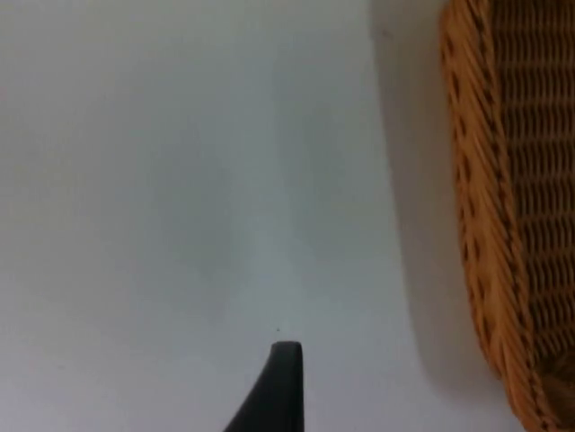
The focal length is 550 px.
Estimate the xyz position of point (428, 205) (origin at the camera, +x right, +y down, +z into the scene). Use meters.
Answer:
(0.081, -0.012, 0.325)

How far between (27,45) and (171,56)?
7.0cm

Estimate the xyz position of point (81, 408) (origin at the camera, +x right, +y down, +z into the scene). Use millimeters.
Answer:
(-102, 88, 270)

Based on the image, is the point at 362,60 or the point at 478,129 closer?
the point at 478,129

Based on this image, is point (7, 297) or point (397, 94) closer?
point (7, 297)

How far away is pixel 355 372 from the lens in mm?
308

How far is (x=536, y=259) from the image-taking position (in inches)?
12.71

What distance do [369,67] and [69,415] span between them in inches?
9.64

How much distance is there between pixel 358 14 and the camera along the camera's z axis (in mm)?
323

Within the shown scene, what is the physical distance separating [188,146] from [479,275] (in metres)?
0.166

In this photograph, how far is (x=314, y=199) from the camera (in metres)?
0.307

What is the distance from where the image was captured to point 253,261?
0.971 feet

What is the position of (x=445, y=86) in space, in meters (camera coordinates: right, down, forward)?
(0.089, -0.081, 0.322)

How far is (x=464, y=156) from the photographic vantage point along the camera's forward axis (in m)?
0.286

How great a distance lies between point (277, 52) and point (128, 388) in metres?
0.195

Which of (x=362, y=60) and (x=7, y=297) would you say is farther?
(x=362, y=60)

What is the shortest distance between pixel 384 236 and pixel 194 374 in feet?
0.424

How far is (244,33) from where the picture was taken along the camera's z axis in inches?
12.01

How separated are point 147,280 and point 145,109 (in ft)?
0.290

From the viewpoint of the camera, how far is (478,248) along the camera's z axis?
28.3 cm

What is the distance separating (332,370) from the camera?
0.305m
